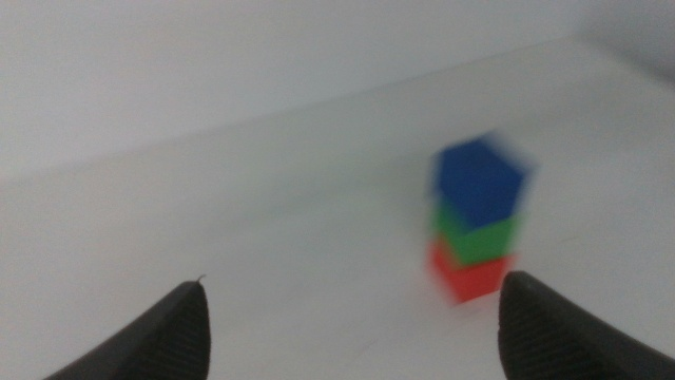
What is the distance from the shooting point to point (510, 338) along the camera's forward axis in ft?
0.363

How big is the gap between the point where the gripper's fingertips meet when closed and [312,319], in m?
0.338

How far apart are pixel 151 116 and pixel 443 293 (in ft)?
1.369

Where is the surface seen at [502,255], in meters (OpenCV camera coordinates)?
(0.143, 0.057, 0.414)

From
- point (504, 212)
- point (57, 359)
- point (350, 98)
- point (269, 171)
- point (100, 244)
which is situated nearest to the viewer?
point (504, 212)

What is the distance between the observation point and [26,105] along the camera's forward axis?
0.533 m

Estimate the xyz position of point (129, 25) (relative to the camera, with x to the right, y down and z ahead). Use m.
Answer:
(-0.229, -0.181, 0.529)

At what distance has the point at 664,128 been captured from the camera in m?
0.642

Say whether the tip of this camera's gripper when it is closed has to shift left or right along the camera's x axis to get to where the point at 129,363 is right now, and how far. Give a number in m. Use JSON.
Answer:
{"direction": "left", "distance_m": 0.040}

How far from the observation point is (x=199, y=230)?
1.725 feet

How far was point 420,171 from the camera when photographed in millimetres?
603

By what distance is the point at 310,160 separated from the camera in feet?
2.028

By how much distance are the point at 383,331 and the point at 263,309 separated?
0.114 m

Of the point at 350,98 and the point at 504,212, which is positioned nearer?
the point at 504,212

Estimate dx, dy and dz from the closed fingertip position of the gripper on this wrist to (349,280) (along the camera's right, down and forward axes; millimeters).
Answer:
(9, 59, 357)

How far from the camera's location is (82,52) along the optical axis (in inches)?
20.58

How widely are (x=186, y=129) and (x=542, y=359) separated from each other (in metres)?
0.610

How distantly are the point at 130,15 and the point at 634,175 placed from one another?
0.610 m

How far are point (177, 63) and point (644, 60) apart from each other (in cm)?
82.1

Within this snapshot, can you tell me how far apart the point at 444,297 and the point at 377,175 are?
0.633 feet

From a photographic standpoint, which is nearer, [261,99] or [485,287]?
[485,287]

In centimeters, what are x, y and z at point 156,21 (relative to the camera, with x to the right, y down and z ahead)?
(-20.2, -18.9, 53.9)

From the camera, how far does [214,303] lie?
1.499ft

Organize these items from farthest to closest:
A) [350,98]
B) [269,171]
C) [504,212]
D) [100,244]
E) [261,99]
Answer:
[350,98] > [261,99] > [269,171] > [100,244] > [504,212]

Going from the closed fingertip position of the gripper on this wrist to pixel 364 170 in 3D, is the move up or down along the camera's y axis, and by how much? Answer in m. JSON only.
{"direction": "up", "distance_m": 0.056}

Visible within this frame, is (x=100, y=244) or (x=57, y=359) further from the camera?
(x=100, y=244)

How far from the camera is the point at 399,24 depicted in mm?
688
